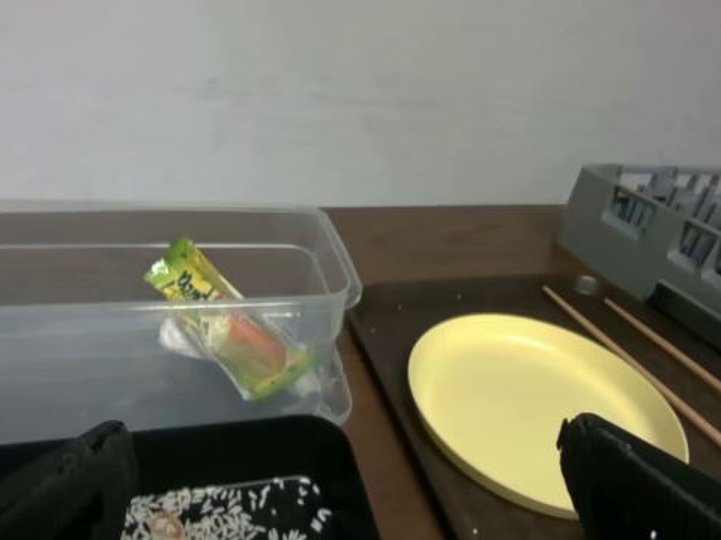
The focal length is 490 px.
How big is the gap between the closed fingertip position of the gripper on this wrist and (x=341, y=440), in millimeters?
174

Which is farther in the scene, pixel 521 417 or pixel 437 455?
pixel 521 417

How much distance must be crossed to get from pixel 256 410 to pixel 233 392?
0.068 feet

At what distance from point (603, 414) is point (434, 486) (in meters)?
0.153

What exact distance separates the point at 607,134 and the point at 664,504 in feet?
2.564

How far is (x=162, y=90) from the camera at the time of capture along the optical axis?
0.510 m

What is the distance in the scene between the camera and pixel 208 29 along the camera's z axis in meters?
0.497

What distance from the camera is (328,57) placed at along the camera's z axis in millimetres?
550

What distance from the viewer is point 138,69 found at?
49.4 cm

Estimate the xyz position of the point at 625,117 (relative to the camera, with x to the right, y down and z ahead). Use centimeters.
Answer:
(39.2, -22.6, 73.1)

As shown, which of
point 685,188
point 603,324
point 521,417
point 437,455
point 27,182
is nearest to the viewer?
point 437,455

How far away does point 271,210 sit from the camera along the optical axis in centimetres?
36.2

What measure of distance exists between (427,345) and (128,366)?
0.211 meters

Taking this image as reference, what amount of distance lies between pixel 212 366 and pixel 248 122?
14.20 inches

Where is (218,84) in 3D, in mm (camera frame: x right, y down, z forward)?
(-155, -202, 525)

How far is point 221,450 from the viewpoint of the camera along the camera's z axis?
25.9cm

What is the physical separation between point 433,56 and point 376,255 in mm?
257

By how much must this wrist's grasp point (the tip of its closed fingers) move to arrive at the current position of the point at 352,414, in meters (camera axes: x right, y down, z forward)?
(-0.002, 0.064, 0.233)

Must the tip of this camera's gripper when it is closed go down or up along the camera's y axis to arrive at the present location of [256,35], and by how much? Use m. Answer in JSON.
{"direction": "up", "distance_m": 0.284}

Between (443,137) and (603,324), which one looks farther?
(443,137)

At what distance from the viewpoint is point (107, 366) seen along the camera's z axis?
25.6cm

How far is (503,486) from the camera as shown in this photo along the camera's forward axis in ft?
0.915

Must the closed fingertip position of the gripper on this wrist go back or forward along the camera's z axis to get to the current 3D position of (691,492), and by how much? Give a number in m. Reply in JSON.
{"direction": "back", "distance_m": 0.032}

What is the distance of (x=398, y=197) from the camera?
66.8 cm

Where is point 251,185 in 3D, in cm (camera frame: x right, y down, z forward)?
(-13.3, -10.3, 59.2)

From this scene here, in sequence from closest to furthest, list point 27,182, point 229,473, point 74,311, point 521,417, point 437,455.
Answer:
1. point 74,311
2. point 229,473
3. point 437,455
4. point 521,417
5. point 27,182

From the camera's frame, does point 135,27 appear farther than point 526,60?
No
